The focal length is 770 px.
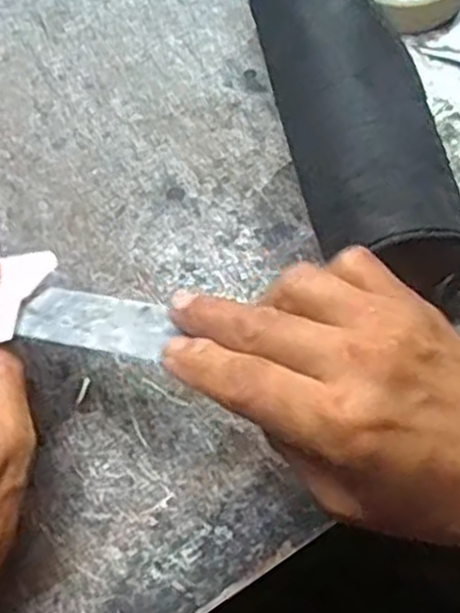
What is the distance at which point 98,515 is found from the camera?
1.193ft

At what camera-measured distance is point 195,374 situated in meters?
0.290

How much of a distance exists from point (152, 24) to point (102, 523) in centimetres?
31.1

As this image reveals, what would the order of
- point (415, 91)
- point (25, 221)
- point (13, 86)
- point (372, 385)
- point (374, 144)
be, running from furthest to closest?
point (13, 86), point (25, 221), point (415, 91), point (374, 144), point (372, 385)

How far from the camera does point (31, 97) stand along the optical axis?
18.66 inches

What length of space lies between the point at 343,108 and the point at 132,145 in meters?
0.138

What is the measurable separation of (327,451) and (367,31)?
0.244 m

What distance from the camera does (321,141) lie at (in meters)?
0.382

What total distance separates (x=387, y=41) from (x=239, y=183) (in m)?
0.113

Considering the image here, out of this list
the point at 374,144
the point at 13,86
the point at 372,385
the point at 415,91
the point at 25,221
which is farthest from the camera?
the point at 13,86

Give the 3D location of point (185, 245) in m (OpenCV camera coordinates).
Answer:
(-0.024, -0.033, 0.422)

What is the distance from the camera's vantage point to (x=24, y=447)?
33.1cm

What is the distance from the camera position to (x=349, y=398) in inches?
9.92

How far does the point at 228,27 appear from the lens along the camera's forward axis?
19.26 inches

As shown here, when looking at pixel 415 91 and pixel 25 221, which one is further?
pixel 25 221

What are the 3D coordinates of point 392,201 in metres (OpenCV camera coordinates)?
(0.073, -0.047, 0.340)

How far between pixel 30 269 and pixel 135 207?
92 millimetres

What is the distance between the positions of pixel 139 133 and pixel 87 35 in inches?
3.53

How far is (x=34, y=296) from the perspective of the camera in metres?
0.357

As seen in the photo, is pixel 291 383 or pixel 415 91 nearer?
pixel 291 383

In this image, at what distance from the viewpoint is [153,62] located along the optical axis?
482 mm

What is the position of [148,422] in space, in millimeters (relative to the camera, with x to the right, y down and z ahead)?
(-38, 55, 381)

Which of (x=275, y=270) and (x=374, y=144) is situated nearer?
(x=374, y=144)
